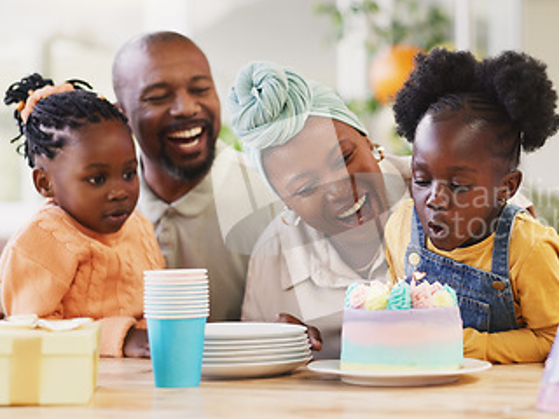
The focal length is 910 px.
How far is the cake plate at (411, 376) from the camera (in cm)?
126.5
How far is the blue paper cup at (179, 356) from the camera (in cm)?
127.3
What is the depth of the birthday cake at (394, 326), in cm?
127.1
